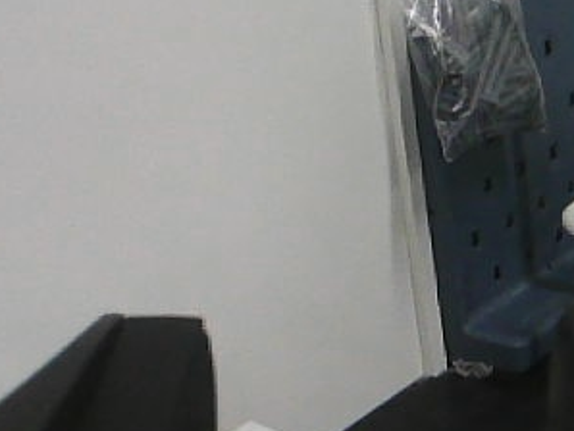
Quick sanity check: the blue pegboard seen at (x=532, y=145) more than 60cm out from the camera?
yep
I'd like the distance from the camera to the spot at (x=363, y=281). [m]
1.035m
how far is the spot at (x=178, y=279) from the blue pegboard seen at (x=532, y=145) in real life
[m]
0.502m
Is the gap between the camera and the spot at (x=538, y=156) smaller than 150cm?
yep
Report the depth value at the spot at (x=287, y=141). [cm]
93.6cm
